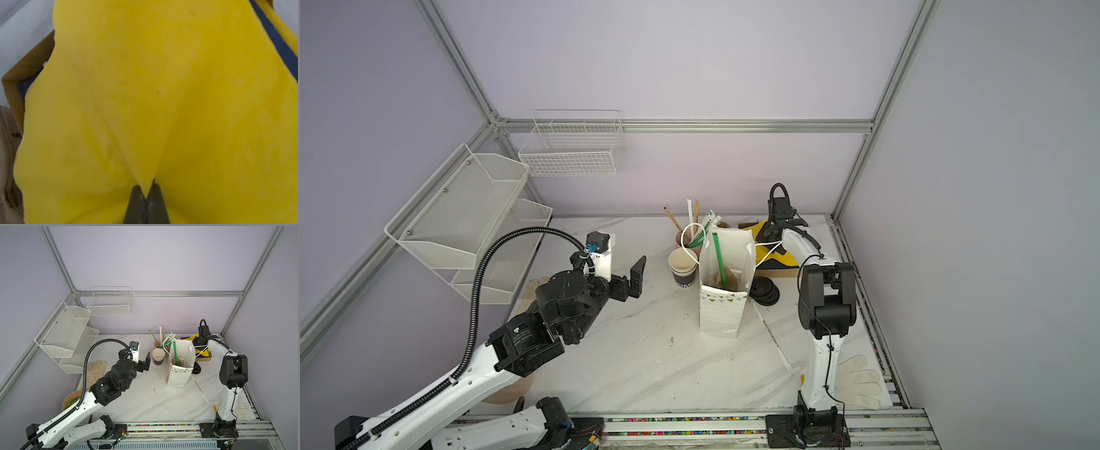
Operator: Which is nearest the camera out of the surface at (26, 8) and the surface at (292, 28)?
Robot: the surface at (292, 28)
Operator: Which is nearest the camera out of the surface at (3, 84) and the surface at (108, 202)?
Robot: the surface at (108, 202)
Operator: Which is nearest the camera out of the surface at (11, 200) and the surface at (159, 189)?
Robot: the surface at (159, 189)
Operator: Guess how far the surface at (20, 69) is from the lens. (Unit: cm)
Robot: 16.4 centimetres
